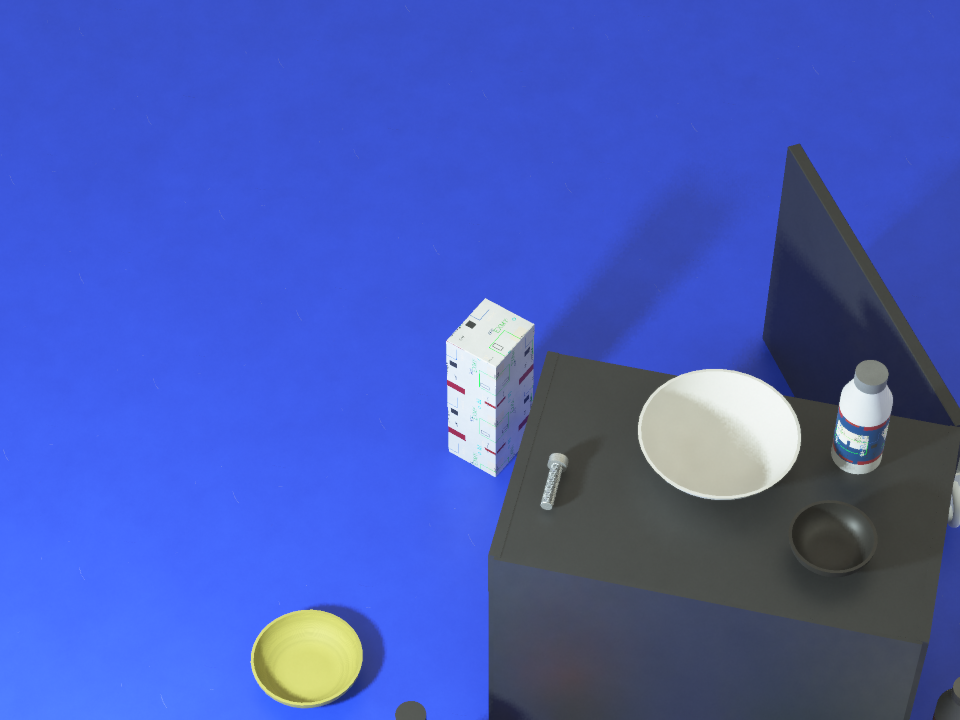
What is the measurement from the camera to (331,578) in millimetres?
2659

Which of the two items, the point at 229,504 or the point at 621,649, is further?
the point at 229,504

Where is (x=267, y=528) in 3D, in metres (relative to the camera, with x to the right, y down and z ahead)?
(-0.232, 0.184, 2.700)

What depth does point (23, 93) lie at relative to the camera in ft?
10.238

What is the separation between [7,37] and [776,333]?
1.085 meters

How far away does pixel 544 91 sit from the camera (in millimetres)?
3118

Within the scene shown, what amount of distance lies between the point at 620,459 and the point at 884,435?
0.817 ft

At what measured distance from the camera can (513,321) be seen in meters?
2.628

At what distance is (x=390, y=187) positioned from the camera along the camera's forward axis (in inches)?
118.76

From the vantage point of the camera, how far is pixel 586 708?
244.8cm

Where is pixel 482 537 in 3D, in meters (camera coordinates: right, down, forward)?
(0.003, 0.193, 2.692)

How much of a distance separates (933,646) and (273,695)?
2.270 feet

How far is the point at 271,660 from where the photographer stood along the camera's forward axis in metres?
2.585

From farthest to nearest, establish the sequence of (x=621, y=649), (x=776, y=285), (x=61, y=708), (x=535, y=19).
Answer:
1. (x=535, y=19)
2. (x=776, y=285)
3. (x=61, y=708)
4. (x=621, y=649)

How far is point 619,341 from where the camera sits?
2863 millimetres

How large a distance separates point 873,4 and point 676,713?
1.180m

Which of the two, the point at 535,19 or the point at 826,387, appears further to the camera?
the point at 535,19

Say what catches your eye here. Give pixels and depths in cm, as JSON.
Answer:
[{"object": "bowl", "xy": [719, 434], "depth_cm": 236.9}]
